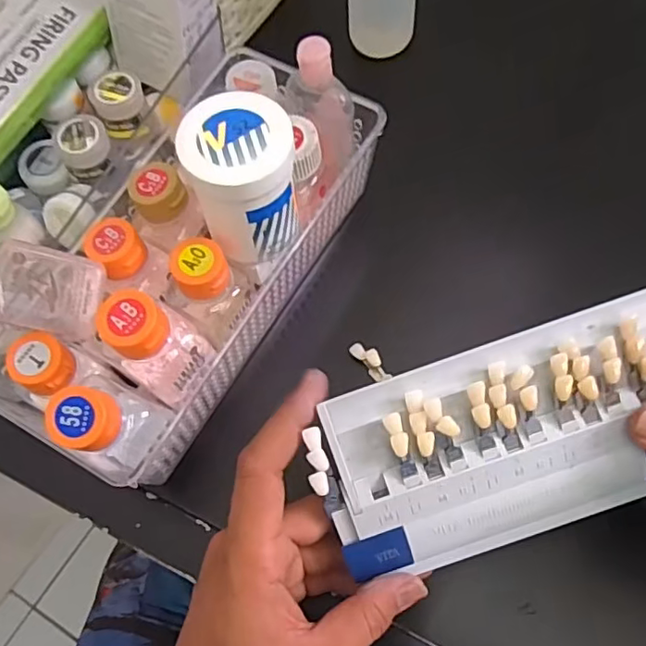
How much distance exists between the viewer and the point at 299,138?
1.176 ft

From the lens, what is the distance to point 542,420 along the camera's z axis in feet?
0.881

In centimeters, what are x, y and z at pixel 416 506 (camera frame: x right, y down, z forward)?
(4.5, 8.9, 26.4)

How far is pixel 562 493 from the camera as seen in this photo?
27.2 centimetres

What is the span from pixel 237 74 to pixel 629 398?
28.2 cm

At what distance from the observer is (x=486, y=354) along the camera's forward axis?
0.878 ft

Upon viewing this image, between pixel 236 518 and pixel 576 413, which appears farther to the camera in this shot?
pixel 576 413

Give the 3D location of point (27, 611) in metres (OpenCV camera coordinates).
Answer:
(-0.502, 0.491, 0.907)

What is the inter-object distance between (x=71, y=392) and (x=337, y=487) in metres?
0.129

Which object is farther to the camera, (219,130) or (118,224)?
(118,224)

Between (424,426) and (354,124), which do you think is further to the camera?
(354,124)

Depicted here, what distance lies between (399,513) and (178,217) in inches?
8.43

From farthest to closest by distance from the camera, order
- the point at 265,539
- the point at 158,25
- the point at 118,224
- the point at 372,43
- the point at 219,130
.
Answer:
the point at 372,43
the point at 158,25
the point at 118,224
the point at 219,130
the point at 265,539

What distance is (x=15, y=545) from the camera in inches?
35.14

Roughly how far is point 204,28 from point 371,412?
0.282 m

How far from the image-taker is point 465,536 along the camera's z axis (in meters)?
0.269

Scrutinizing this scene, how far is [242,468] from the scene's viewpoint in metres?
0.248

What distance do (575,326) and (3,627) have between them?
1.024 meters

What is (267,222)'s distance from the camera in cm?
32.1

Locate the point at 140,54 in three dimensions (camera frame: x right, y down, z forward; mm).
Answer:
(-117, -163, 423)

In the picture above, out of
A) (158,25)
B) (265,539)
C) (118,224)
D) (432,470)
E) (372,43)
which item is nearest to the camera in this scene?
(265,539)

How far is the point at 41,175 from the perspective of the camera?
0.411 m

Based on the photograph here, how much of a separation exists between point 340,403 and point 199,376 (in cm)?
9.2
